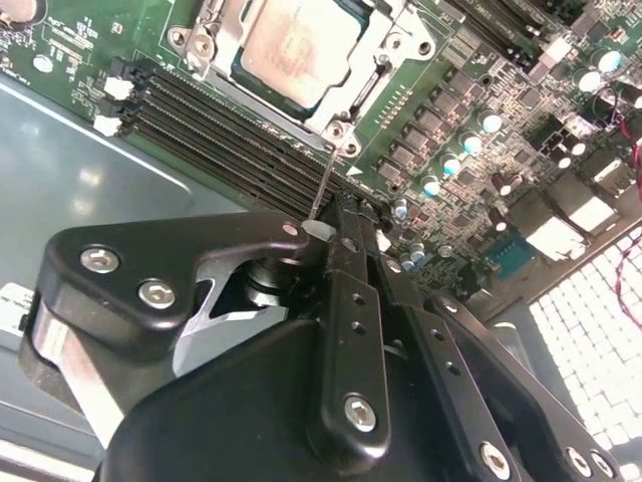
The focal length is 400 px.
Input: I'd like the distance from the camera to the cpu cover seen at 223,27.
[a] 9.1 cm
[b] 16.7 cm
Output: [b] 16.7 cm
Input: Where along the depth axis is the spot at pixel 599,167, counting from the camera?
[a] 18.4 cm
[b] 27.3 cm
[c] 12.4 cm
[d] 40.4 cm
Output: [a] 18.4 cm
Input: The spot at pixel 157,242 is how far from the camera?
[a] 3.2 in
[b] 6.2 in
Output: [a] 3.2 in
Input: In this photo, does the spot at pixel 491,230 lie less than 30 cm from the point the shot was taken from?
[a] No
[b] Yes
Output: [b] Yes
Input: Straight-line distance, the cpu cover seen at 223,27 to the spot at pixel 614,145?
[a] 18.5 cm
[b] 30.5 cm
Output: [a] 18.5 cm
